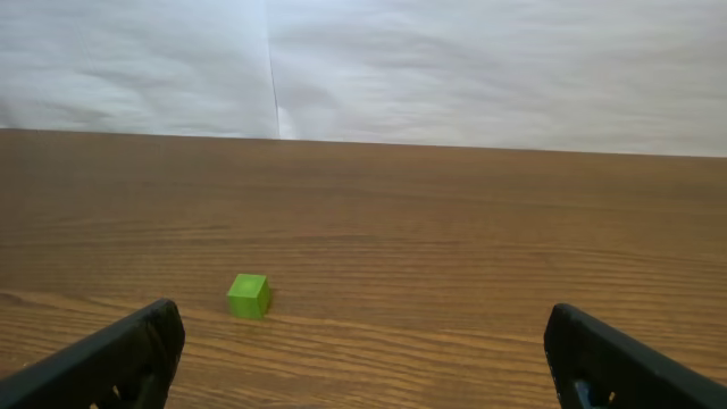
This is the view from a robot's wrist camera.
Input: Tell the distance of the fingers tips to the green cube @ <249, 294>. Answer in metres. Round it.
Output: 0.23 metres
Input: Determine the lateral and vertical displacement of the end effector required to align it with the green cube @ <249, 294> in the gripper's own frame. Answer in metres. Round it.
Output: 0.10 metres to the left, 0.13 metres down
